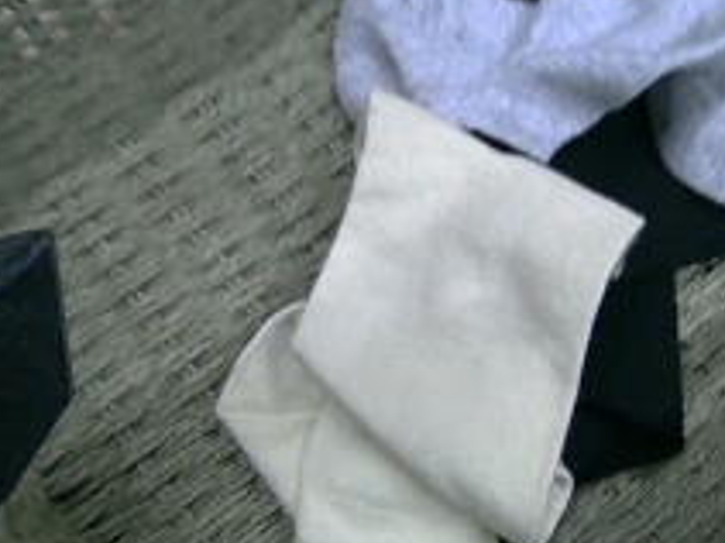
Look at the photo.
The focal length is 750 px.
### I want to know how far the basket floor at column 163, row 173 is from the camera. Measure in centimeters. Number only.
24.5

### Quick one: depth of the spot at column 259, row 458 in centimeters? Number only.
21.5

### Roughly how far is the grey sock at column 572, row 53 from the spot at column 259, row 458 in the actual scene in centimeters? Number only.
14.8

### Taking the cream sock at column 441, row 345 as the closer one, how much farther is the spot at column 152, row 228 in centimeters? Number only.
4.1

